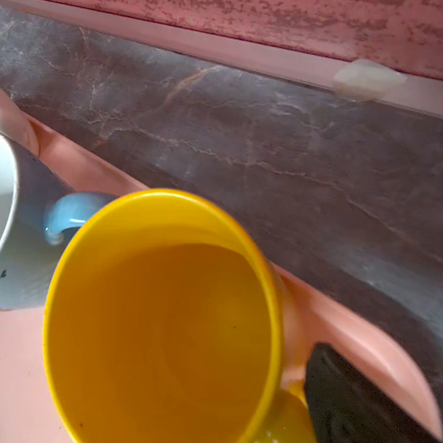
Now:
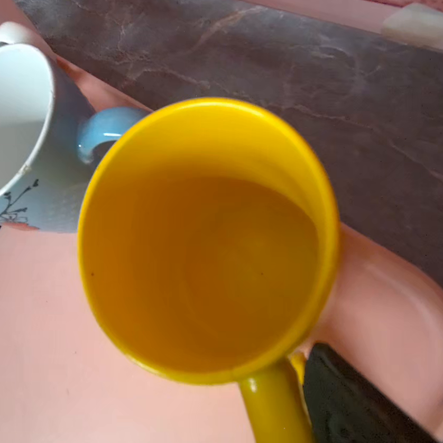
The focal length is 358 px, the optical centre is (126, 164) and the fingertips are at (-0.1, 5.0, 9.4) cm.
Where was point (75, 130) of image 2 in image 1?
[42, 215]
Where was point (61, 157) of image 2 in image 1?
[29, 242]
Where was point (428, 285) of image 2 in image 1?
[391, 343]
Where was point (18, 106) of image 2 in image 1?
out of view
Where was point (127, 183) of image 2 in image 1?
[90, 272]
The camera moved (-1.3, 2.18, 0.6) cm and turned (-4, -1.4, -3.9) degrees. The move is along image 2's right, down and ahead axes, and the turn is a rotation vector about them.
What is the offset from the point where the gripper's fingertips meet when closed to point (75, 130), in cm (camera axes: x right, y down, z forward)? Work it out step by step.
Same point in image 1: (42, 215)
Lens distortion: small, but non-square pixels can throw off triangulation
Depth by eye ≈ 15.8 cm
Right of the camera = (x − centre x) × depth / focal length = (75 − 126) × 15.8 / 358 = -2.3 cm
Down from the camera = (y − centre y) × depth / focal length = (130 − 164) × 15.8 / 358 = -1.5 cm
Offset = (right, down, depth) − fingertips = (-2.3, -1.5, 15.8) − (-0.1, 5.0, 9.4) = (-2.2, -6.5, 6.4) cm
Between the fingers? no
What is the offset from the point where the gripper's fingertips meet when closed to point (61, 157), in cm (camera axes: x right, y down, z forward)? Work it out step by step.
Same point in image 1: (29, 242)
Lens distortion: small, but non-square pixels can throw off triangulation
Depth by eye ≈ 15.3 cm
Right of the camera = (x − centre x) × depth / focal length = (61 − 126) × 15.3 / 358 = -2.8 cm
Down from the camera = (y − centre y) × depth / focal length = (157 − 164) × 15.3 / 358 = -0.3 cm
Offset = (right, down, depth) − fingertips = (-2.8, -0.3, 15.3) − (-0.1, 5.0, 9.4) = (-2.7, -5.3, 5.9) cm
Between the fingers? no
